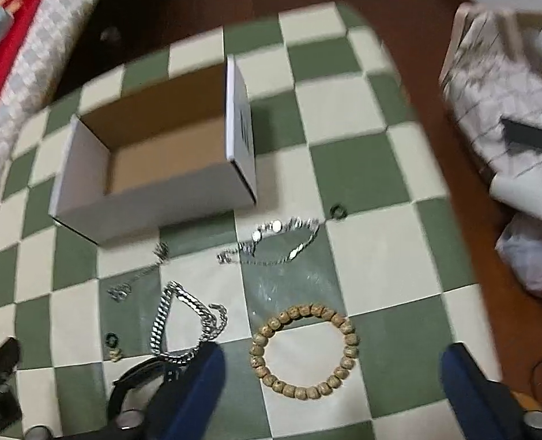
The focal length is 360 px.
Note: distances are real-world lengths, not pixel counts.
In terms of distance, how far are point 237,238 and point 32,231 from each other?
29.2 cm

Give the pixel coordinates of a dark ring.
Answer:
(112, 341)

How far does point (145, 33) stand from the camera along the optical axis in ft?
4.32

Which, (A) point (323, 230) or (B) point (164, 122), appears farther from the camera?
(B) point (164, 122)

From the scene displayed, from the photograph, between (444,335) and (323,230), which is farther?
(323,230)

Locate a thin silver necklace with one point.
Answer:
(277,241)

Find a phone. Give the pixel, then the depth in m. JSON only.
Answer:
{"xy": [533, 137], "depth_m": 0.525}

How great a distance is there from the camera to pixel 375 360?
0.24 meters

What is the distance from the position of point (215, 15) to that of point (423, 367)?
4.637ft

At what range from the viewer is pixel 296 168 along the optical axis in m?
0.32

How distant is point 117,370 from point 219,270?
0.443 ft

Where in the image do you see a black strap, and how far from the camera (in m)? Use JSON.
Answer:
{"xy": [134, 379], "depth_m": 0.264}

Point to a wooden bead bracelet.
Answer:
[302, 349]

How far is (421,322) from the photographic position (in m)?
0.24

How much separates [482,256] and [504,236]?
0.220 ft

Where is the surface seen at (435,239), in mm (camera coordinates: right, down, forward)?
(132, 15, 266)

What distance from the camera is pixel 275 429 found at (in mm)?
235

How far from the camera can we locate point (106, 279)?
1.063 ft

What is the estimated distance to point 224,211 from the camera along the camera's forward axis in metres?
0.32

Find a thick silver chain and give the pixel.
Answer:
(189, 318)

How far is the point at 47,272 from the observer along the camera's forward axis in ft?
1.15

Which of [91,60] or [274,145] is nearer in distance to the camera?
[274,145]

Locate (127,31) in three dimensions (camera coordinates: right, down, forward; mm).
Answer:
(-685, -862, 1373)
